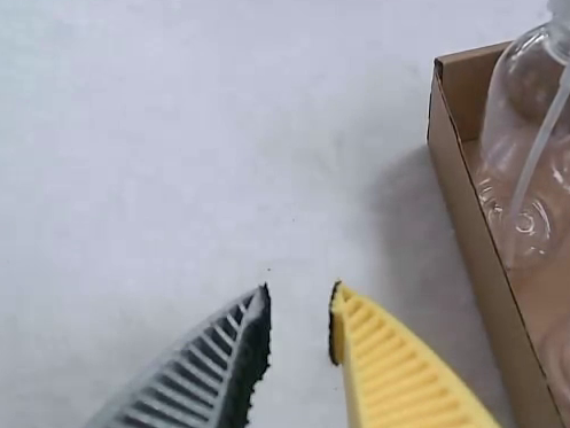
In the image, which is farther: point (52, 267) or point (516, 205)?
point (52, 267)

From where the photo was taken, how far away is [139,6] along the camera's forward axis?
13.56 inches

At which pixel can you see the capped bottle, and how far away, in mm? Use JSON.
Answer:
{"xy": [561, 96], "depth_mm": 132}

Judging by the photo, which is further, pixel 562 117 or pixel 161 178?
pixel 161 178

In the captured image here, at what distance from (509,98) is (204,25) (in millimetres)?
230

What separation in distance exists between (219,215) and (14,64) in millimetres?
186

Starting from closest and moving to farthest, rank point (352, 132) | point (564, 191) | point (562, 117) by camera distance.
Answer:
1. point (562, 117)
2. point (564, 191)
3. point (352, 132)

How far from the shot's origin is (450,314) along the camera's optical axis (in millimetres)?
203

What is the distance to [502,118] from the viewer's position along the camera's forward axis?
14.7cm

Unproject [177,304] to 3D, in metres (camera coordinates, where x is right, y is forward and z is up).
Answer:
(-0.046, 0.224, -0.039)

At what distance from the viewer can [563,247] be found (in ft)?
0.68

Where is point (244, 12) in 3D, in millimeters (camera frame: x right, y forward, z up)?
(-25, 326, 125)

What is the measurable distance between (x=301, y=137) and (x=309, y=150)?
1.0cm

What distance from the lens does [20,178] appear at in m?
0.28

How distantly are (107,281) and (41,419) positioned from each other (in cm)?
6.0

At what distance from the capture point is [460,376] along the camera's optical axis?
190 millimetres

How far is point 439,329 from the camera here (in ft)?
0.66

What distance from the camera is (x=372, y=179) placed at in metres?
0.24
